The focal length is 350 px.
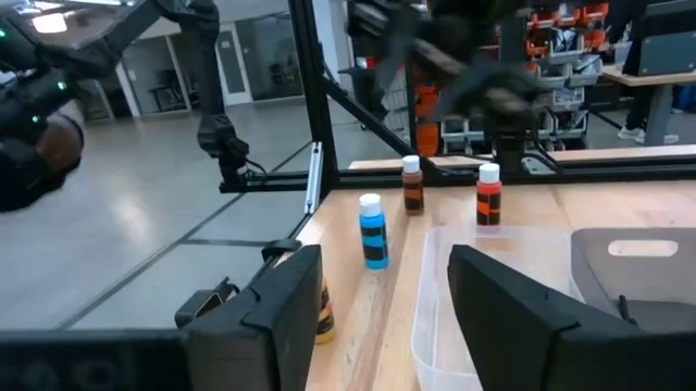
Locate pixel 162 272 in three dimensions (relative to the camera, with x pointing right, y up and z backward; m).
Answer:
(-1.220, -0.491, -2.294)

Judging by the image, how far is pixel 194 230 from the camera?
108.14 inches

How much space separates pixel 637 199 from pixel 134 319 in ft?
7.221

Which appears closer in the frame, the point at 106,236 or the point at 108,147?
the point at 106,236

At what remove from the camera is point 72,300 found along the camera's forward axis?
83.93 inches

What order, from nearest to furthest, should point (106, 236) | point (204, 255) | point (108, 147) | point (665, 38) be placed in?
point (665, 38), point (204, 255), point (106, 236), point (108, 147)

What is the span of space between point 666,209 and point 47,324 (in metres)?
2.690

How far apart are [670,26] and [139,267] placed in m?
3.281

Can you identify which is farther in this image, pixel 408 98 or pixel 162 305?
pixel 408 98

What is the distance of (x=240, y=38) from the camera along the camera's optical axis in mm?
5077

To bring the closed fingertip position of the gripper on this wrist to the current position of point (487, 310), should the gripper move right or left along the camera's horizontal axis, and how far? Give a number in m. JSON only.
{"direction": "right", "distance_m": 0.021}

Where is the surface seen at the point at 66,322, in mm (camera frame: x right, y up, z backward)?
(-1558, -691, -1928)

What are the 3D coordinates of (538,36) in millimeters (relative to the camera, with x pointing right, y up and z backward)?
(1037, 880, -1916)

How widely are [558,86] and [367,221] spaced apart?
201.3 cm

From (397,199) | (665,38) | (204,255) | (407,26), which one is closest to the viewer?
(407,26)

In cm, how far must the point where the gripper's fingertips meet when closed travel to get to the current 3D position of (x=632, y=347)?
6.9

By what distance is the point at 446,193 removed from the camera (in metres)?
0.679

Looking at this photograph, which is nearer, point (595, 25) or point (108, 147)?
point (595, 25)

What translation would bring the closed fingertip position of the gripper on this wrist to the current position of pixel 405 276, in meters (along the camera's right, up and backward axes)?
(0.063, -0.087, -0.358)

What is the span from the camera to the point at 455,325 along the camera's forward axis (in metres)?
0.379

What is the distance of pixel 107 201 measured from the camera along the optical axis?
12.243 ft

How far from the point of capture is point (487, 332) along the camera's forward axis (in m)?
0.081

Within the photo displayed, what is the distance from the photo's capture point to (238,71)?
17.119ft

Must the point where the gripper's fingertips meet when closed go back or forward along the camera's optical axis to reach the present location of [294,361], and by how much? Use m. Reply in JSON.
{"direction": "back", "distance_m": 0.034}

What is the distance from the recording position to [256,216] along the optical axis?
289.5 centimetres

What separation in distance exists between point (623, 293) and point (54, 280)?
3.090 meters

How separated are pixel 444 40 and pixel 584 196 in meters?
0.461
